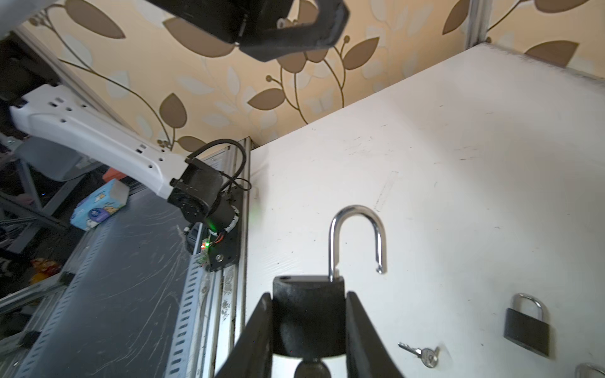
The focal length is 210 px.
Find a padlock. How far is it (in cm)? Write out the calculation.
Location: (526, 329)
Edges: (525, 348), (531, 295)
Size in pixels = √((531 - 525)² + (348 - 295)²) = 53 px
Real size ≈ 5.4 cm
Depth = focal length × real size / size in pixels = 210 × 5.4 / 53 = 21.4 cm
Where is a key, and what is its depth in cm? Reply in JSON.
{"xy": [427, 355], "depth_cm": 23.8}
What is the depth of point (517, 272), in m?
0.255
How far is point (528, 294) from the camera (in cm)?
24.0
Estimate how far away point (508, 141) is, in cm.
36.6
